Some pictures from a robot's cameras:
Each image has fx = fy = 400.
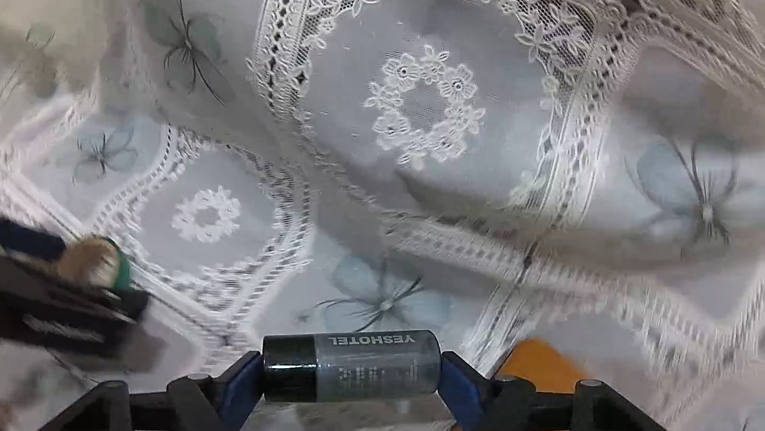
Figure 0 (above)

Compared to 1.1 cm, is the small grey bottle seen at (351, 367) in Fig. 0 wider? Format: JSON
{"value": true}
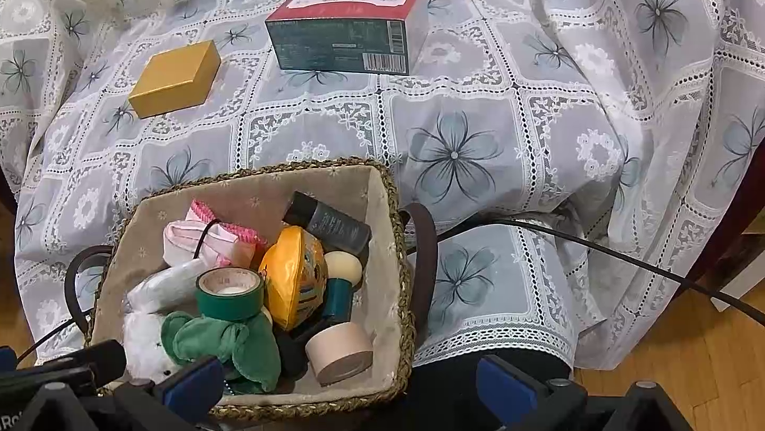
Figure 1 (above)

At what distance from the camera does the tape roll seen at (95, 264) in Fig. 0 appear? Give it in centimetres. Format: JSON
{"value_cm": 19.9}
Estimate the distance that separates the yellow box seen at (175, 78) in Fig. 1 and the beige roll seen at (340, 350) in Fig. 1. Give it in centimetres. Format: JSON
{"value_cm": 32.8}
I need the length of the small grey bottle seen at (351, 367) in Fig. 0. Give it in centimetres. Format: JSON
{"value_cm": 5.9}
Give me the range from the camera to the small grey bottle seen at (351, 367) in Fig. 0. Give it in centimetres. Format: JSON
{"value_cm": 12.4}
